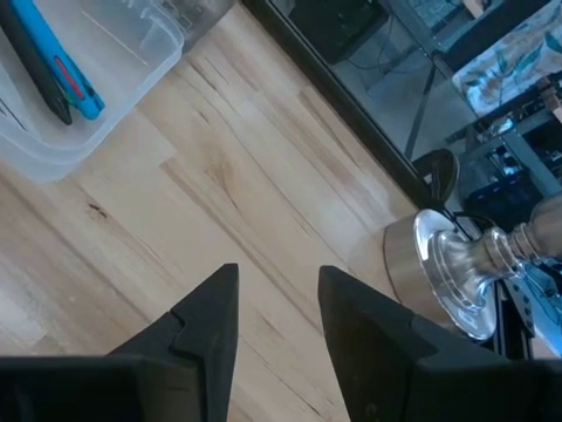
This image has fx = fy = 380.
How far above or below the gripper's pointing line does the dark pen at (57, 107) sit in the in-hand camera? Estimate: 3.9 cm up.
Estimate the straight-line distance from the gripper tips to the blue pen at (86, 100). The gap is 15.5 cm.
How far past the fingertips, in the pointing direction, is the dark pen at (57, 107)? Something like 11.0 cm.
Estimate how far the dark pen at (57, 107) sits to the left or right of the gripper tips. 10.9 cm to the left, approximately.
